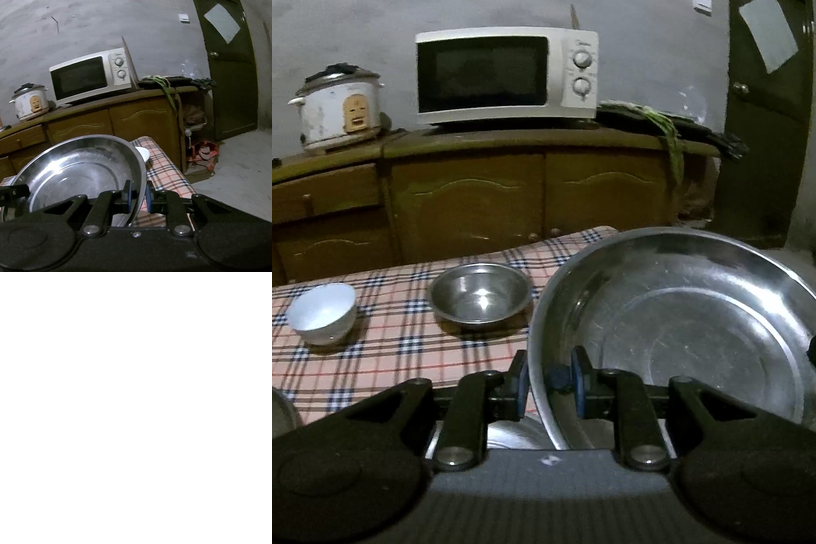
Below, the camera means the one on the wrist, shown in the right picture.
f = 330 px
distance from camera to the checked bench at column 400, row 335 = 47.6 cm
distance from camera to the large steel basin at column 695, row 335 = 19.6 cm
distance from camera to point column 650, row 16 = 99.2 cm
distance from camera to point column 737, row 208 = 158.7 cm
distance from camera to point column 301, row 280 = 74.8 cm
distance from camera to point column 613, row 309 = 20.3 cm
